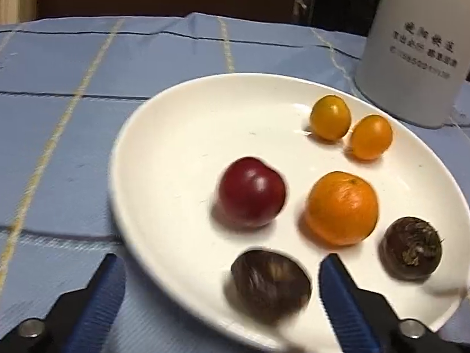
Seen from the wrist camera, is moving the tall white thermos jug toward the mandarin a move to the right or to the left?
(A) left
(B) right
(A)
From the camera's view, does the white plate located at (x=180, y=150) sit to the right or to the left of the mandarin?
(A) right
(B) left
(B)
in this photo, which way does the red plum have to slide to end up at the tall white thermos jug: right or left?
(A) right
(B) left
(A)
Robot gripper fingers open to 2cm: is the red plum narrow enough to fit between them?
(A) Yes
(B) No
(B)
To place the tall white thermos jug at the white plate located at (x=180, y=150), would a person move it down or up in the picture?
(A) down
(B) up
(A)
What vertical direction in the picture is the white plate located at (x=180, y=150) from the mandarin, up or down?
(A) down
(B) up
(B)
With the camera as the reference point, is the mandarin farther or closer than the tall white thermos jug?
(A) closer
(B) farther
(A)
